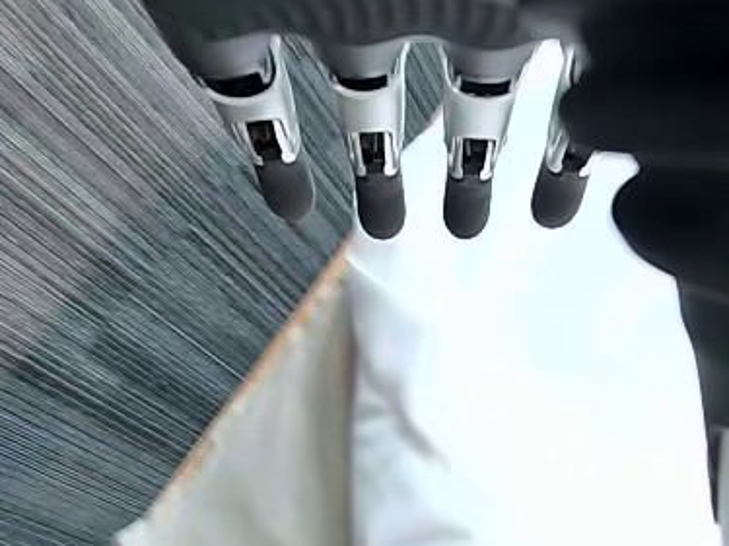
Prompt: Tell me the distance from the camera to the spot at pixel (156, 488). Measure in inches. Answer in JSON.
Response: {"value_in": 26.1}

Prompt: For this image, determine the depth of the spot at pixel (94, 389). Measure in inches. Answer in JSON.
Response: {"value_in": 24.3}

Prompt: Give the depth of the spot at pixel (137, 251) relative to the camera. Measure in inches. Answer in JSON.
Response: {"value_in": 24.7}

Prompt: Distance of the spot at pixel (74, 166) from the lens in inches? Answer in JSON.
Response: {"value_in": 23.2}

Prompt: Give me the range from the camera to the spot at pixel (131, 374). Measure in inches. Answer in JSON.
Response: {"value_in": 25.0}

Prompt: the depth at the spot at pixel (47, 523) in inches? Answer in JSON.
Response: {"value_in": 23.9}

